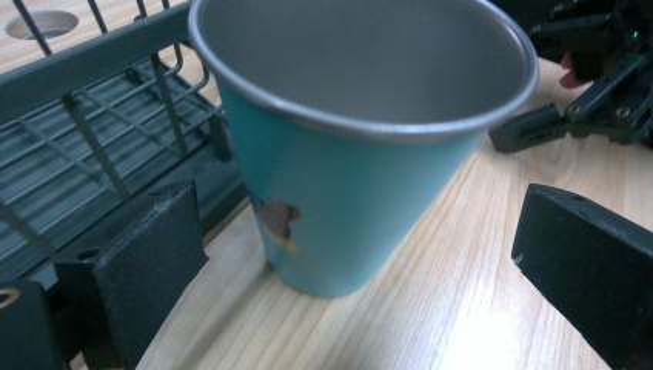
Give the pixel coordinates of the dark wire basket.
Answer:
(94,154)

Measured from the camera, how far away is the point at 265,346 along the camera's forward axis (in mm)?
137

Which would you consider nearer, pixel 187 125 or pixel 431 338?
pixel 431 338

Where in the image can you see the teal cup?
(347, 185)

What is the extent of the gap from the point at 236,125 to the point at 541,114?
186 mm

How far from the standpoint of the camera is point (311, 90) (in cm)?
12.6

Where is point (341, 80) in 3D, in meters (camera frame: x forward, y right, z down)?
(0.127, 0.005, -0.039)

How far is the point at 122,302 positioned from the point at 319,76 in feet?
0.31

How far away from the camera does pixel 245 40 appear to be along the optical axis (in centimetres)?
10.0

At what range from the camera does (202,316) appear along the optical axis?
0.465ft

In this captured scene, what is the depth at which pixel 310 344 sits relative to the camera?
13.9cm

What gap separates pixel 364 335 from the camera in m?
0.14

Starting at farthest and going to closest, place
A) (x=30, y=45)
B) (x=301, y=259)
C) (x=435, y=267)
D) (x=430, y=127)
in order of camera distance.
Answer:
1. (x=30, y=45)
2. (x=435, y=267)
3. (x=301, y=259)
4. (x=430, y=127)

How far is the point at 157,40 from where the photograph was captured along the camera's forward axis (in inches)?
3.76

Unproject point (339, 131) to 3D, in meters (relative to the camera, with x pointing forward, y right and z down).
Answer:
(0.060, 0.002, -0.010)

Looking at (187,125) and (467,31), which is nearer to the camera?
(467,31)

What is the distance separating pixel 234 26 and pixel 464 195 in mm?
159

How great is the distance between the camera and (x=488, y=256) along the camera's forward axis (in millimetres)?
174

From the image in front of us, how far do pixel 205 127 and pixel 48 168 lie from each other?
0.07 m
